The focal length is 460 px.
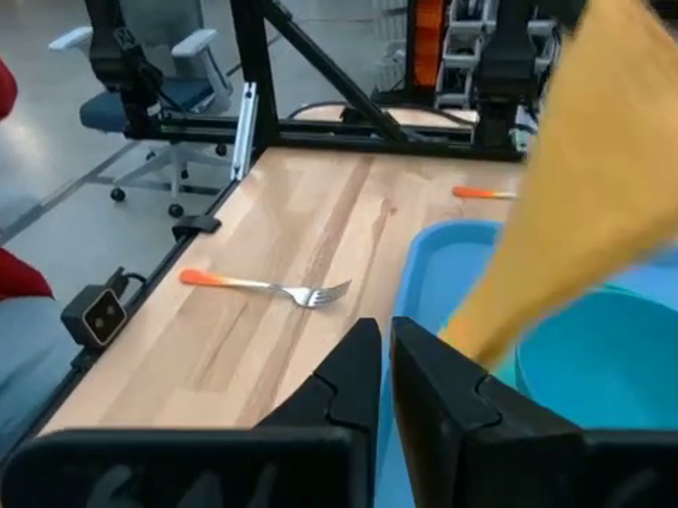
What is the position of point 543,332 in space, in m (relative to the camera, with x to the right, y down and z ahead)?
(0.157, 0.060, 0.350)

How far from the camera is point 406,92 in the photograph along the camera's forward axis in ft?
8.894

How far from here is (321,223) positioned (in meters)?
0.598

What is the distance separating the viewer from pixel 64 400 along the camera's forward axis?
16.15 inches

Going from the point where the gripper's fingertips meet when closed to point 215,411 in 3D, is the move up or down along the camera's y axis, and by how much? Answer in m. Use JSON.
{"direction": "down", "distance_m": 0.117}

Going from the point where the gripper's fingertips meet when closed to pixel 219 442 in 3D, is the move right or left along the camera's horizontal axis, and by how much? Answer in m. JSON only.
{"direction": "left", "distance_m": 0.019}

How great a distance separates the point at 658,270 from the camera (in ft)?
1.585

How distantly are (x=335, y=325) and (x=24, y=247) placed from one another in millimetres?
2097

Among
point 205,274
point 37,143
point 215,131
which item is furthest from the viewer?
point 37,143

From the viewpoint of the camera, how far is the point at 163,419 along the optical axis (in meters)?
0.388

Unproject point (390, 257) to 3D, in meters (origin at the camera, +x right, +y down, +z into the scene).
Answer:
(0.060, 0.004, 0.538)

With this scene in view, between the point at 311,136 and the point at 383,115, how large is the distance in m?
0.131

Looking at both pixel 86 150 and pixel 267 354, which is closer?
pixel 267 354

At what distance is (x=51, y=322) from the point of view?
29.28 inches

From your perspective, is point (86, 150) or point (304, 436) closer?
point (304, 436)

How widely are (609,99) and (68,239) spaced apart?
229.3cm

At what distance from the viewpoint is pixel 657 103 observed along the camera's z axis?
168mm

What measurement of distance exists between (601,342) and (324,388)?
0.353m

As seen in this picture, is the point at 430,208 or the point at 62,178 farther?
the point at 62,178

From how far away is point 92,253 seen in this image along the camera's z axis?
1.953 meters

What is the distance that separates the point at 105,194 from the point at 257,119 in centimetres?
192.9

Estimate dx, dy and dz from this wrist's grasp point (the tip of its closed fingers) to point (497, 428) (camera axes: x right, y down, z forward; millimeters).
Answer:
(10, 3, -51)

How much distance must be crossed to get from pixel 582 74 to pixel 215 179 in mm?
2306

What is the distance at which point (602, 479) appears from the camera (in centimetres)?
3.5

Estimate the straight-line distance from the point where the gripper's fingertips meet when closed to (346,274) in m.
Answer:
0.409

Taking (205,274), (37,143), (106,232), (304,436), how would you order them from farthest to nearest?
1. (37,143)
2. (106,232)
3. (205,274)
4. (304,436)

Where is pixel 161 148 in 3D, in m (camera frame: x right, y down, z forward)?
(-1.019, -0.604, 2.618)
